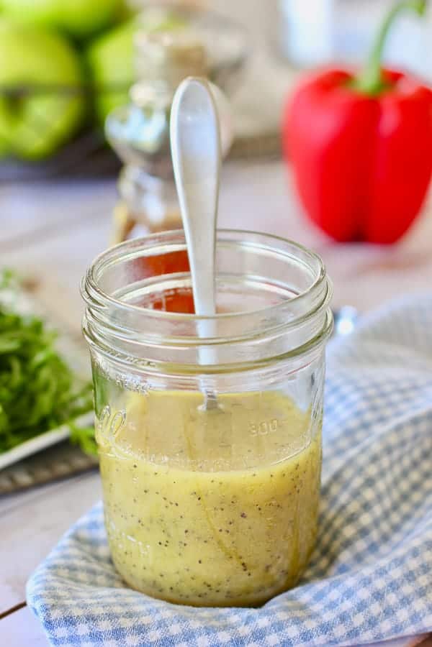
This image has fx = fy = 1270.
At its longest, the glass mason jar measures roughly 5.2 in.
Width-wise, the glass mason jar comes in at 3.1 in.
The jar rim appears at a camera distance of 16.4 in.
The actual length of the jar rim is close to 3.3 in.
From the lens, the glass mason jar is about 17.6 in away.
